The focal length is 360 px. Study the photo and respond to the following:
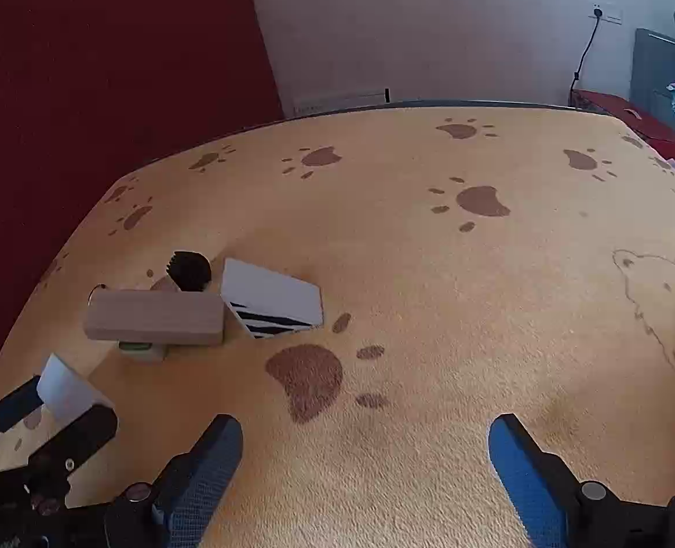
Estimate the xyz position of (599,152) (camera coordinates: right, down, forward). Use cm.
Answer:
(27.0, -14.1, 28.9)

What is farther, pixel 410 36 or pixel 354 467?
pixel 410 36

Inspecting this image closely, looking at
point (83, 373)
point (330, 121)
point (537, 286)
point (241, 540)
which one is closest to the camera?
point (241, 540)

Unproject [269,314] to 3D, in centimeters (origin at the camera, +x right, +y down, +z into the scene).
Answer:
(-3.6, 2.1, 18.4)

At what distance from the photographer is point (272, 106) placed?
4.291ft

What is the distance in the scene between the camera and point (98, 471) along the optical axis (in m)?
0.154

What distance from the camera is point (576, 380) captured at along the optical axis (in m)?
0.139

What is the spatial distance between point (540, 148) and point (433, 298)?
231 millimetres

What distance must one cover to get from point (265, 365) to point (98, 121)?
1.896 ft

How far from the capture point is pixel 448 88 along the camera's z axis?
129.2cm

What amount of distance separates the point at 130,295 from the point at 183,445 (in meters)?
0.095

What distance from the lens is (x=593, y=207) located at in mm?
226

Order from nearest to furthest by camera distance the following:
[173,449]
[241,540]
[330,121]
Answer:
1. [241,540]
2. [173,449]
3. [330,121]

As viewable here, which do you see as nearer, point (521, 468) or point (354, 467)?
point (521, 468)

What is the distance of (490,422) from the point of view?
137mm

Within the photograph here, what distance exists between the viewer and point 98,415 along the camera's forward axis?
0.133 metres

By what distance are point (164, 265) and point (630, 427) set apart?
335 mm

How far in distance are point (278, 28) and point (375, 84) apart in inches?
18.78

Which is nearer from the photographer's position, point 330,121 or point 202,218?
point 202,218

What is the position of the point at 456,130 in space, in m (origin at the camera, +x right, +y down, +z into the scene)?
(0.122, -0.157, 0.344)

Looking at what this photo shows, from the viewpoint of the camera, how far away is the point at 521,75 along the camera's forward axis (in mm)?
1164

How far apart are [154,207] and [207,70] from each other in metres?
0.703

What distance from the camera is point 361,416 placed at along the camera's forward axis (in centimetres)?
15.4
